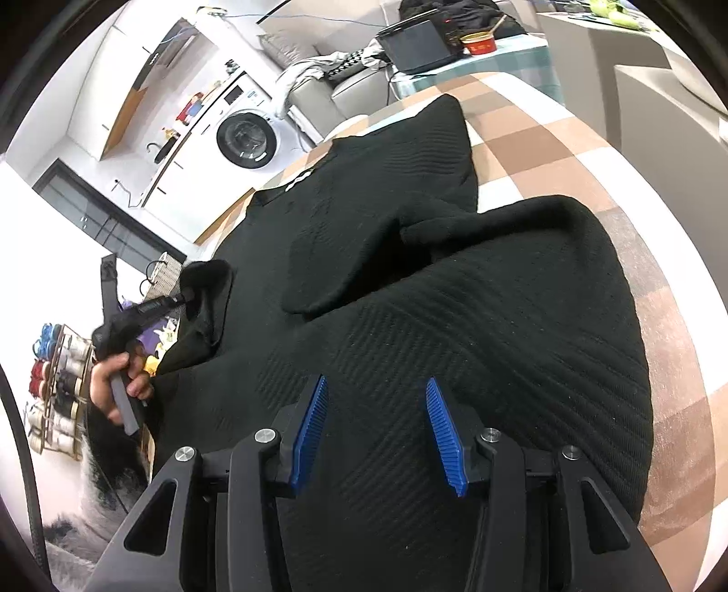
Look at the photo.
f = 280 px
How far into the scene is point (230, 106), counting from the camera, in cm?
That's 142.6 centimetres.
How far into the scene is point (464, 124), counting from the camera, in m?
I'd estimate 0.236 metres.
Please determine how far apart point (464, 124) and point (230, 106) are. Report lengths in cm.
The distance is about 211.5 centimetres.
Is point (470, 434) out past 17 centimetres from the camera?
no
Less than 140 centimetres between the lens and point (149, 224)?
no
